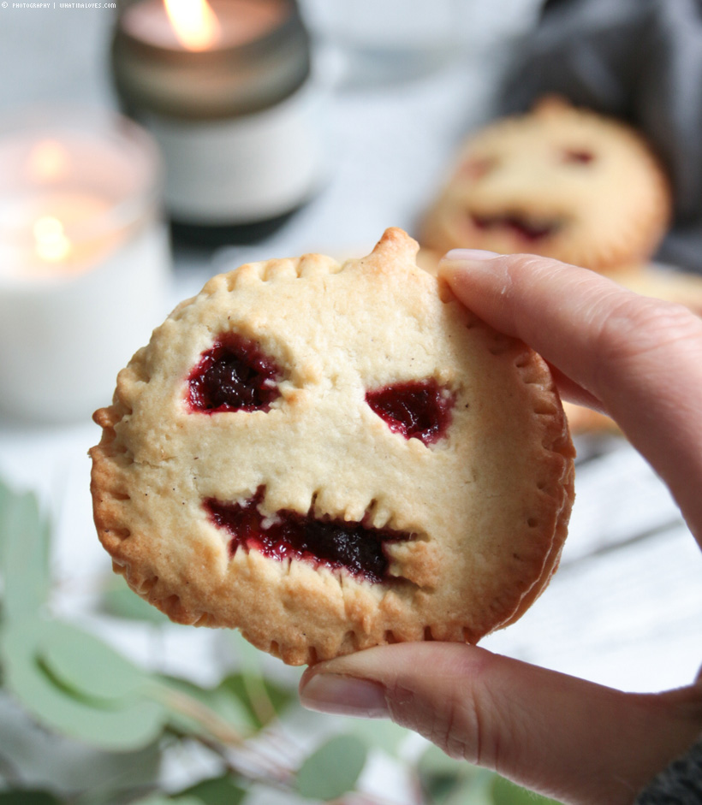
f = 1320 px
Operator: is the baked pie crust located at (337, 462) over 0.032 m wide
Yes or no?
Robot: Yes
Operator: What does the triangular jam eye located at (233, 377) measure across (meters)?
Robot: 0.015 m
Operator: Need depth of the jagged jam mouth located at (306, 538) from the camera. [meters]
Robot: 0.221 m
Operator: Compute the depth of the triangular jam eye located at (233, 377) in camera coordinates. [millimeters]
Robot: 224 mm
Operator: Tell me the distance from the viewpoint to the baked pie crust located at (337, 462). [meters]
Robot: 0.219 m
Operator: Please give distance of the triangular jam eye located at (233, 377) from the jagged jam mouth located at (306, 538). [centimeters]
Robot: 3.0 cm
